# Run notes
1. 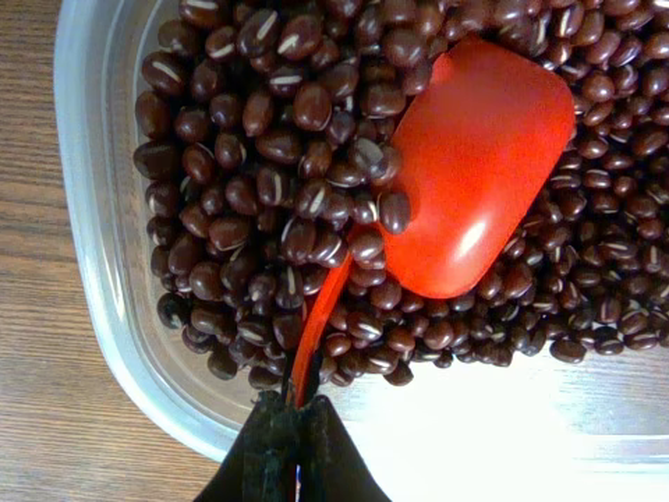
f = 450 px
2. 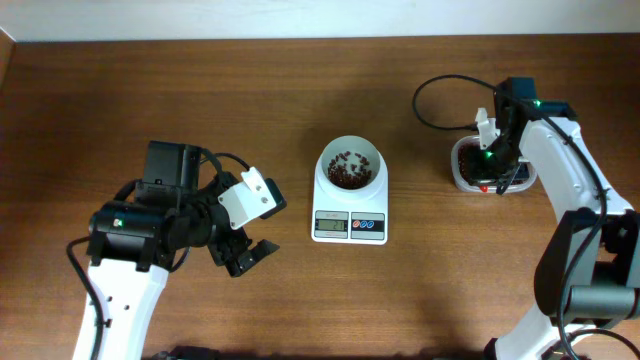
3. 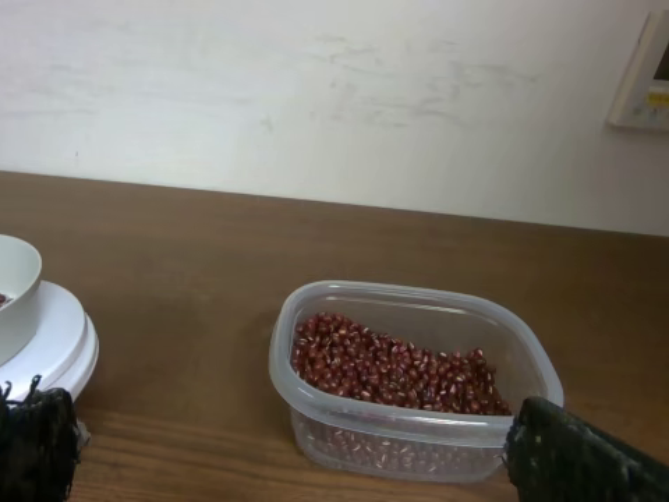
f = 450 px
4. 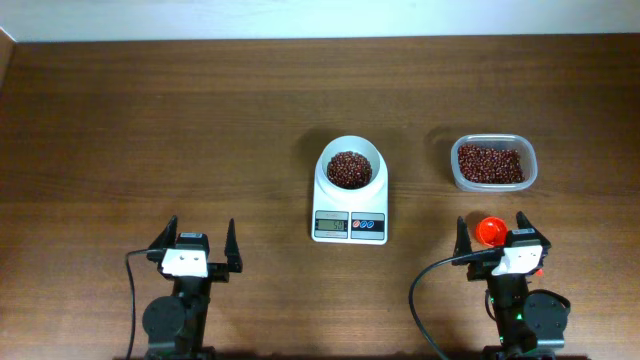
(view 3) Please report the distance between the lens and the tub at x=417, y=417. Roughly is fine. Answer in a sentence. The distance between the camera and the tub at x=417, y=417 comes out to 224 millimeters.
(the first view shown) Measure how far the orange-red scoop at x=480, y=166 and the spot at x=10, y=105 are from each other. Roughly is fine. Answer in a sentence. The Euclidean distance from the orange-red scoop at x=480, y=166 to the spot at x=10, y=105 measures 142 millimeters.
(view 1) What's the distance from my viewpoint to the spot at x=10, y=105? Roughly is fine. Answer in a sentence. The range from the camera to the spot at x=10, y=105 is 136 millimeters.
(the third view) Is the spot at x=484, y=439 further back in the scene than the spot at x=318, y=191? No
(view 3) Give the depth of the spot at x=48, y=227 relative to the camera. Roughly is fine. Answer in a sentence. Looking through the camera, the spot at x=48, y=227 is about 484 millimeters away.
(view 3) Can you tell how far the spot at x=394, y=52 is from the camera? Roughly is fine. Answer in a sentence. The distance between the lens and the spot at x=394, y=52 is 540 millimeters.
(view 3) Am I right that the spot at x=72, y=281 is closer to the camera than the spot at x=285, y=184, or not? Yes
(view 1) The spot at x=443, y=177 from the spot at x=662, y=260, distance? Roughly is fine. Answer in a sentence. A straight line from the spot at x=443, y=177 to the spot at x=662, y=260 would be 68 millimeters long.
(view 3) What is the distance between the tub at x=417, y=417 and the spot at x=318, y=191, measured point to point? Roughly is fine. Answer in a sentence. The distance from the tub at x=417, y=417 to the spot at x=318, y=191 is 436 millimeters.
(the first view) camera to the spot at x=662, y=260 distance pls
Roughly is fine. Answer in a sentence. The spot at x=662, y=260 has a depth from the camera of 122 millimeters.
